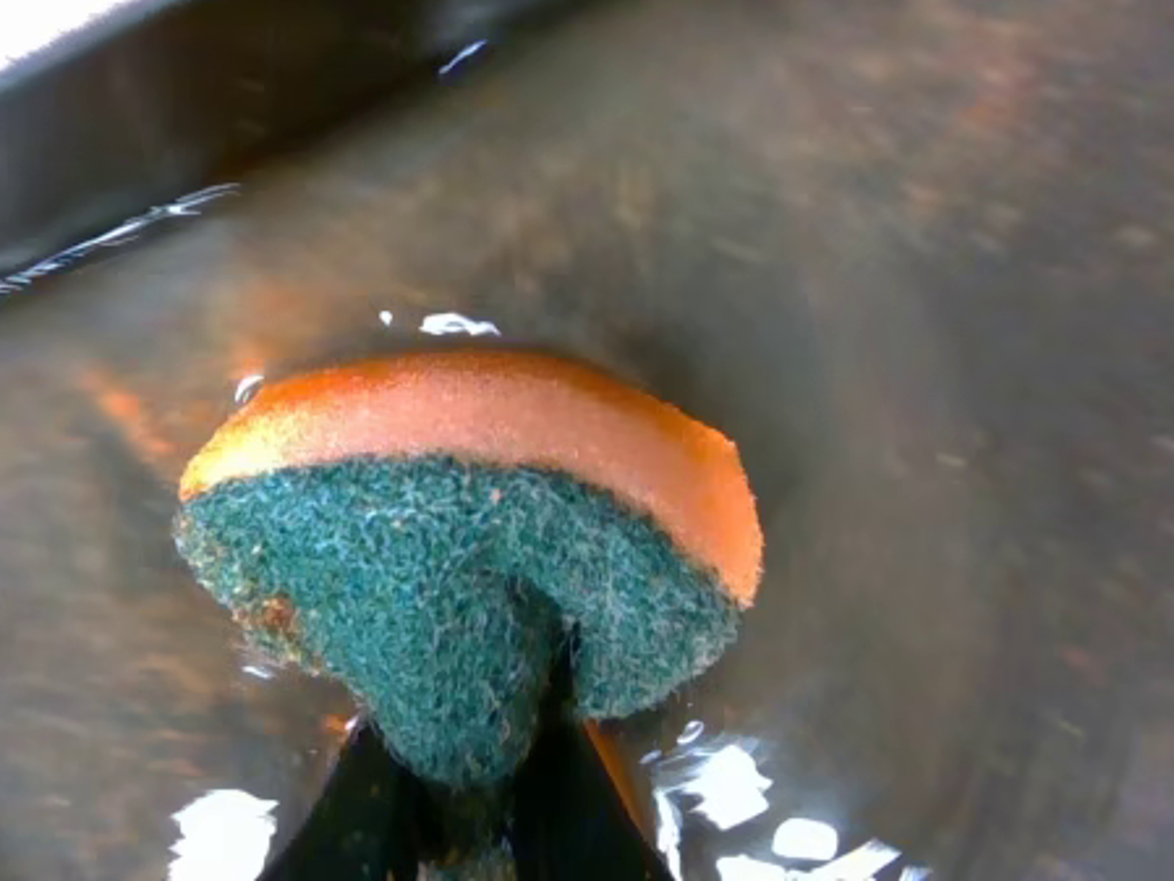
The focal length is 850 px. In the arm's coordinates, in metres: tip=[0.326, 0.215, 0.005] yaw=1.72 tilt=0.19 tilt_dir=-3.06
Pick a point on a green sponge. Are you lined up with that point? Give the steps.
Green sponge: pixel (411, 571)
Where the gripper would land: (466, 713)
Gap right in the picture ≈ -0.006 m
Gap up in the picture ≈ 0.023 m
Picture right, in the arm's axes = (cos(yaw), sin(yaw)) = (cos(1.72), sin(1.72)) = (-0.149, 0.989)
Picture up, in the arm's axes = (-sin(yaw), cos(yaw)) = (-0.989, -0.149)
Move = gap right × picture right + gap up × picture up = -0.006 × (-0.149, 0.989) + 0.023 × (-0.989, -0.149) = (-0.022, -0.009) m
New position = tip + move = (0.326, 0.215) + (-0.022, -0.009) = (0.304, 0.206) m
Distance to move = √((-0.022)² + (-0.009)²) = 0.024 m
Lined up (within 0.02 m)? 0.024 ≥ 0.02, so no
